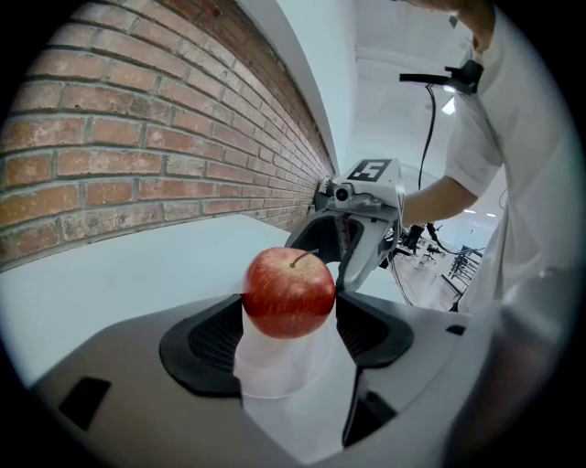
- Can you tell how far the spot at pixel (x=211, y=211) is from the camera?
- 417 mm from the camera.
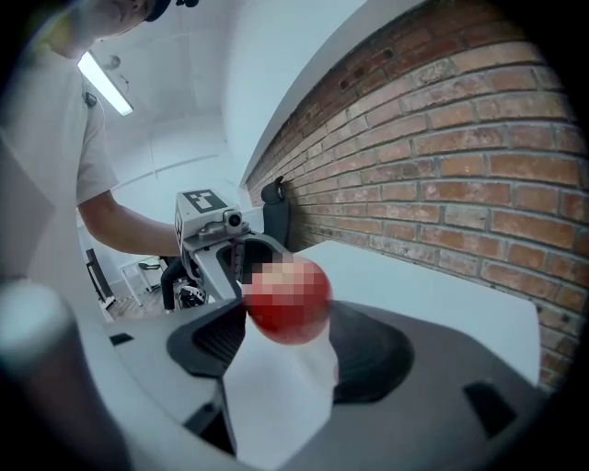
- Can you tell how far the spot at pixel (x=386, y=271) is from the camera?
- 362 mm from the camera.
